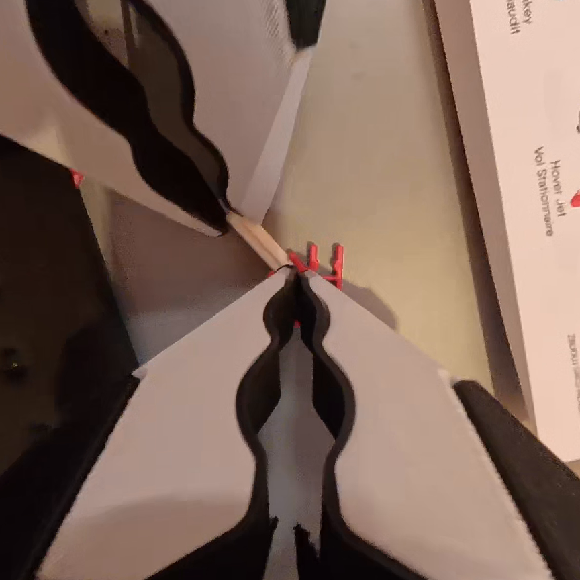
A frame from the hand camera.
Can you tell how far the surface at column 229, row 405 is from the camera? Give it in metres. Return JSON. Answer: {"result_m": 0.088}
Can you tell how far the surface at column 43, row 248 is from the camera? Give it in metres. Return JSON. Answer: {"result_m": 0.146}
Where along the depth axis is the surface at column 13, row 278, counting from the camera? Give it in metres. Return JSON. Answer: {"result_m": 0.144}
